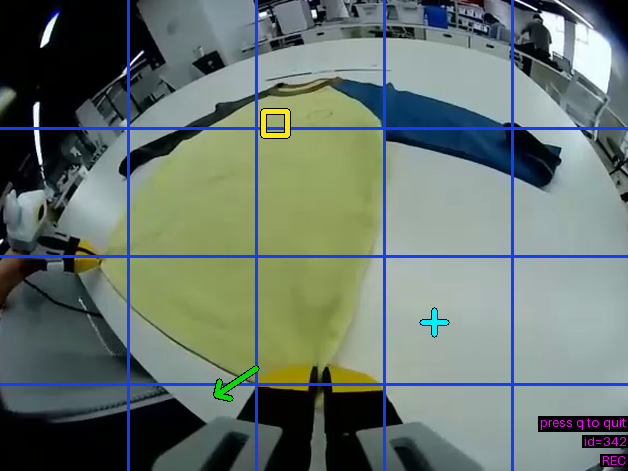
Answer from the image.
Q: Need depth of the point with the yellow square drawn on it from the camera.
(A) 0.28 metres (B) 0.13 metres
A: A
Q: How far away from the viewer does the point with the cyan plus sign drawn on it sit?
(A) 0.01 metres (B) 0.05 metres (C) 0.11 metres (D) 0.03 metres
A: C
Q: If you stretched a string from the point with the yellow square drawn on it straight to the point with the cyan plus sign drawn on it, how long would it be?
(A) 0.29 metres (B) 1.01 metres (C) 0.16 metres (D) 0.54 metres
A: A
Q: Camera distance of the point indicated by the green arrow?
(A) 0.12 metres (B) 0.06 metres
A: A
